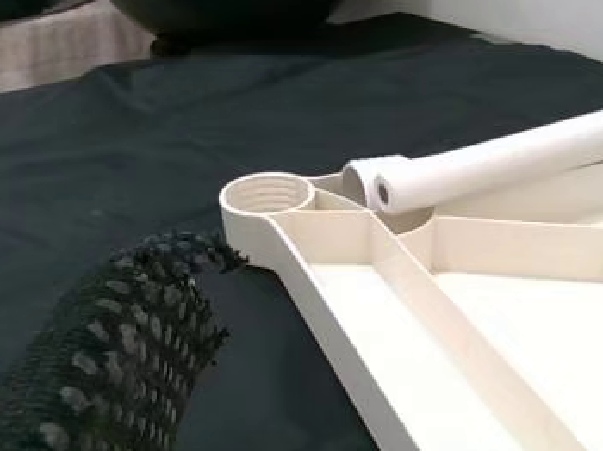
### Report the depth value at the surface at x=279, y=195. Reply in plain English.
The surface at x=279, y=195 has a depth from the camera of 37.2 cm.

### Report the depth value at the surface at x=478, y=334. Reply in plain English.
The surface at x=478, y=334 has a depth from the camera of 25.5 cm.

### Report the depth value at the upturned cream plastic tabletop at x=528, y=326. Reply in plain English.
The upturned cream plastic tabletop at x=528, y=326 has a depth from the camera of 29.1 cm.

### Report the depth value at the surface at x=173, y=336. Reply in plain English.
The surface at x=173, y=336 has a depth from the camera of 8.5 cm.

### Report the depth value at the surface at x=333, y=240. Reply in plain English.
The surface at x=333, y=240 has a depth from the camera of 33.6 cm.

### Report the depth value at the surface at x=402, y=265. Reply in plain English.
The surface at x=402, y=265 has a depth from the camera of 30.7 cm.

